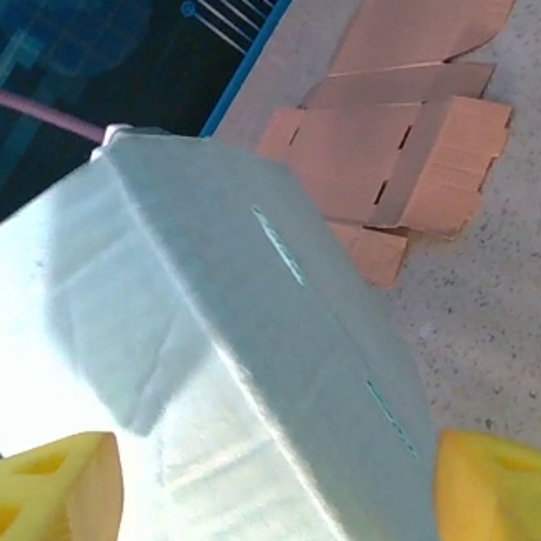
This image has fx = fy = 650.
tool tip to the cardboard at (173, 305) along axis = 24 mm
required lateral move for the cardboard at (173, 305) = Left
